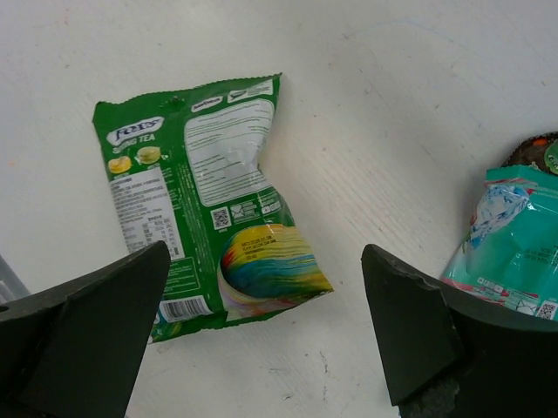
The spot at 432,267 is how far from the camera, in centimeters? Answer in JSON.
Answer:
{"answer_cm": 22.9}
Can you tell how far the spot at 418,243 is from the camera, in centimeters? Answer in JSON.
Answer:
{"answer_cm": 22.9}
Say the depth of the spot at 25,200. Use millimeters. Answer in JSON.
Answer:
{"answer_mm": 254}
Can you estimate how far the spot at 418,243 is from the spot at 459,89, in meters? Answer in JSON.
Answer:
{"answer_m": 0.106}
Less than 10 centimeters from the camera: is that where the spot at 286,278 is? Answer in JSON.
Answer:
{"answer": false}
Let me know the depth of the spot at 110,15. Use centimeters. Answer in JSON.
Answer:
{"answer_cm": 24.6}
